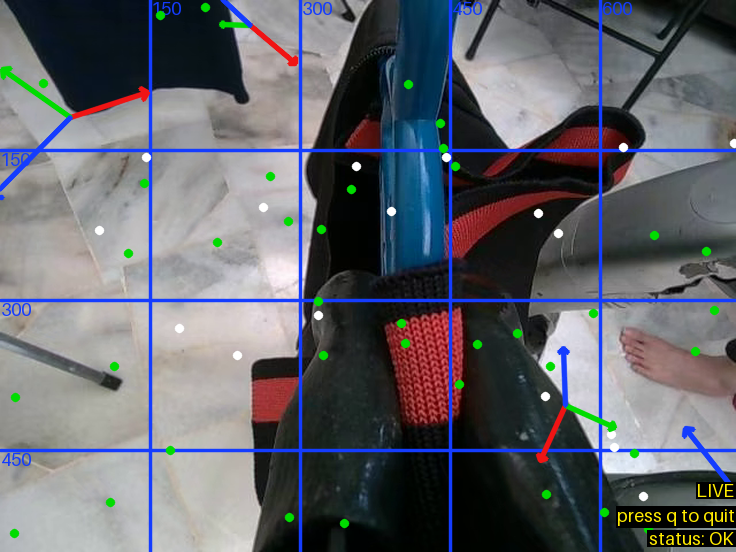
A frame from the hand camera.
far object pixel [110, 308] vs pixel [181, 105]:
pixel [181, 105]
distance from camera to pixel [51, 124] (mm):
1057
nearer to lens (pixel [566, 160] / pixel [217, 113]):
pixel [566, 160]
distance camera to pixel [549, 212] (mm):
132
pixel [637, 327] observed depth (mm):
1002
